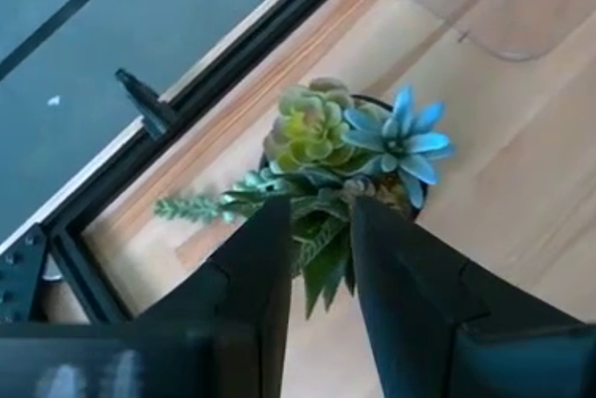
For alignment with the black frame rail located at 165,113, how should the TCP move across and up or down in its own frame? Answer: Aligning the claw with the black frame rail located at 165,113 in the end effector's frame takes 0.099 m left and 0.067 m down.
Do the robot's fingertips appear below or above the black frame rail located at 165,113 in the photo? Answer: In the photo, the robot's fingertips are below the black frame rail located at 165,113.
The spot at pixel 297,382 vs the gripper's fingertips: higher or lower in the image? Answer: In the image, the spot at pixel 297,382 appears lower than the gripper's fingertips.
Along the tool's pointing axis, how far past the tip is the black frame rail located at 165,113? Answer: Along the tool axis, the black frame rail located at 165,113 sits beyond the tool tip by 0.280 m.
